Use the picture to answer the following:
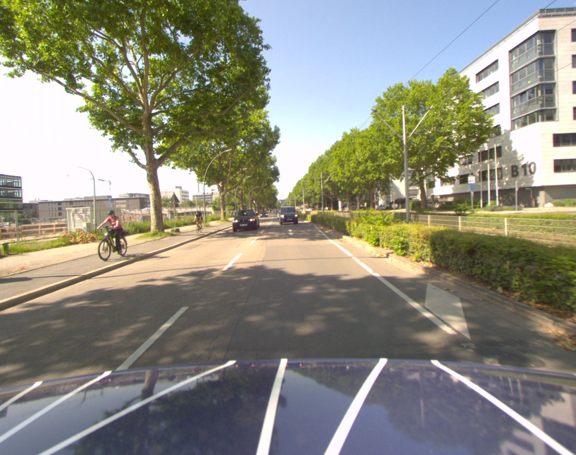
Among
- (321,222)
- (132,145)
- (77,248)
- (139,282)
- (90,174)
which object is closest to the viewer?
(139,282)

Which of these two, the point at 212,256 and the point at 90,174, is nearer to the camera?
the point at 212,256

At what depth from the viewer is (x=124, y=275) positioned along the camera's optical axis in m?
8.75

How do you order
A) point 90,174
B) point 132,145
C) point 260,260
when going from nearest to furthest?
point 260,260 < point 90,174 < point 132,145

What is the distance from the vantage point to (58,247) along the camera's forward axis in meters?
14.5

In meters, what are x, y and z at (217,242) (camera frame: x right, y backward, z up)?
(-4.01, -16.72, -0.80)

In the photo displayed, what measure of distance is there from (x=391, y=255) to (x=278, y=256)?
149 inches

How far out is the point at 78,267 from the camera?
373 inches

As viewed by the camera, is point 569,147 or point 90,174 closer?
point 90,174

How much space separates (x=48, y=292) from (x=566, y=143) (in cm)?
5325

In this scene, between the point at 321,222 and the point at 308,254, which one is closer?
the point at 308,254

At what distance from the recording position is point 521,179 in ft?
135

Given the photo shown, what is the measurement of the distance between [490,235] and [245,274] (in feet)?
34.9

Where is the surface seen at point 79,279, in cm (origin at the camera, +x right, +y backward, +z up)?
(-564, -792, -139)

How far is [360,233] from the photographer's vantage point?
13.4 meters

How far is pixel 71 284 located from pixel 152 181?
12854 mm

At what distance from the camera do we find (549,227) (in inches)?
469

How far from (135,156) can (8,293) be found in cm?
1604

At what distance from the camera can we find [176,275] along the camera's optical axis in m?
8.26

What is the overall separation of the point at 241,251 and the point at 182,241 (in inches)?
246

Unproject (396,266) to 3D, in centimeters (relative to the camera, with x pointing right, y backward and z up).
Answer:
(303, -841, -110)

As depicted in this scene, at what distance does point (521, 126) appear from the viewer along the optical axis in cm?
4050

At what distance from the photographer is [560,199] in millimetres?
38237
